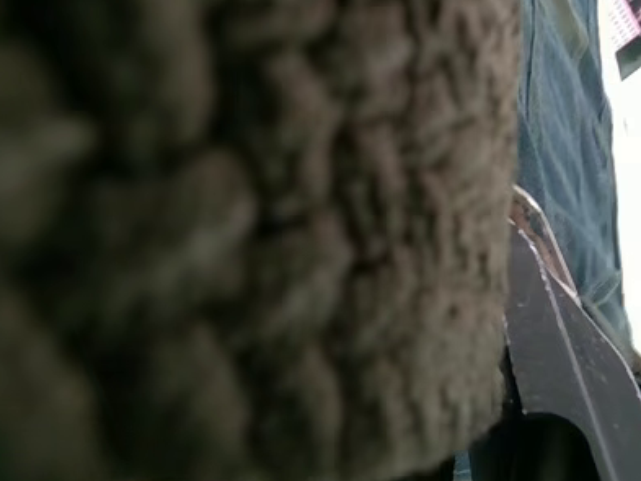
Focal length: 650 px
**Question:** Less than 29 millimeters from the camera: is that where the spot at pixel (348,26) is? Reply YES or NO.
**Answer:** NO

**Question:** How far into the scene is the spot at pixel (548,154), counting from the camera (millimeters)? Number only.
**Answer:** 339

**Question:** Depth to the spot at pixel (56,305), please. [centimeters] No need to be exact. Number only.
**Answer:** 5

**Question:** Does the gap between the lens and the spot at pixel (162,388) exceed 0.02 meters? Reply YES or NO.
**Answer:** YES

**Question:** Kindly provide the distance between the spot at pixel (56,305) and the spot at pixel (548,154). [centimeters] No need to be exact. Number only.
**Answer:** 33

